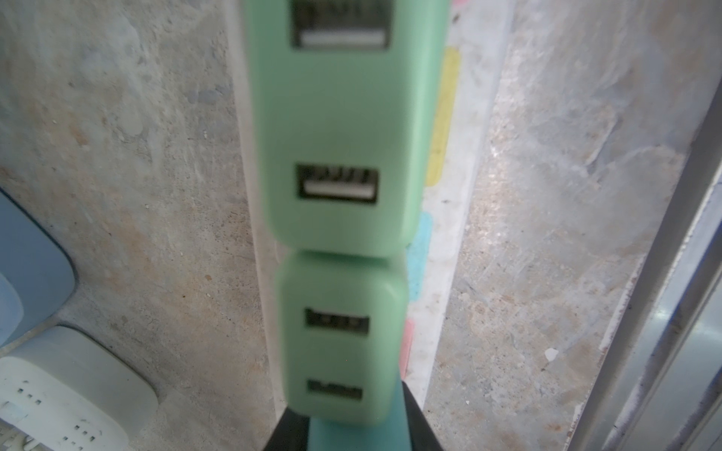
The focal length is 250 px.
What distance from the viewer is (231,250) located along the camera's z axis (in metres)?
0.14

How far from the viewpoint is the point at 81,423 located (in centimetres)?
17.6

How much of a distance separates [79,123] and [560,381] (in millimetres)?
278

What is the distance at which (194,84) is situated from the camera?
10.7 cm

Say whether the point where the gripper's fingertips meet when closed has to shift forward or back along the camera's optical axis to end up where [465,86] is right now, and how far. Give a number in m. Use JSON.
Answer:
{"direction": "back", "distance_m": 0.026}

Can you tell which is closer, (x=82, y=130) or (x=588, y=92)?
(x=588, y=92)

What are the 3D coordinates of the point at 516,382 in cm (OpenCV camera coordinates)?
(9.7, 7.7, 14.5)

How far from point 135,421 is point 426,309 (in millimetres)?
224

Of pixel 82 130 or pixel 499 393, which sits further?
pixel 499 393

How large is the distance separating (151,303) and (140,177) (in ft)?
0.26

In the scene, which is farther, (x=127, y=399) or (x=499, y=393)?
(x=127, y=399)

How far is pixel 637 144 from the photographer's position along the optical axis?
93 mm

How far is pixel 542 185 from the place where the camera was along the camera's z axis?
4.04 inches

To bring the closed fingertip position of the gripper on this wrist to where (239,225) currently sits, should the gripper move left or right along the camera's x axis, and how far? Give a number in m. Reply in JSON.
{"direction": "left", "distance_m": 0.056}

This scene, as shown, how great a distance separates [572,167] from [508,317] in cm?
7.1

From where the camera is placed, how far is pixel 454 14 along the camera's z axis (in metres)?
0.06

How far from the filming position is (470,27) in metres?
0.06

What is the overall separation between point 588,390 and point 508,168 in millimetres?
131

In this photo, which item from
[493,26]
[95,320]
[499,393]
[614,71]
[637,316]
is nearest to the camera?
[493,26]

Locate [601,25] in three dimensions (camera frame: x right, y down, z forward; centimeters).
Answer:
(8.2, -6.5, 8.2)

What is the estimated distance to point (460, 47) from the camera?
0.07 m

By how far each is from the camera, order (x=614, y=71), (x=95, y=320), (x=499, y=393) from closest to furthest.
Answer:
(x=614, y=71) < (x=499, y=393) < (x=95, y=320)

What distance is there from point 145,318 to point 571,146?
0.25m

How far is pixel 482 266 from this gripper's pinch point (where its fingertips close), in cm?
8.0

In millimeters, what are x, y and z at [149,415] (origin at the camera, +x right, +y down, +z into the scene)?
(-154, 126, 194)

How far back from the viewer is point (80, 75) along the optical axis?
0.367 ft

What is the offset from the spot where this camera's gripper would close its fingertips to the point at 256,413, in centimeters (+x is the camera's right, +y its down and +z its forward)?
(-6.9, 7.3, 9.8)
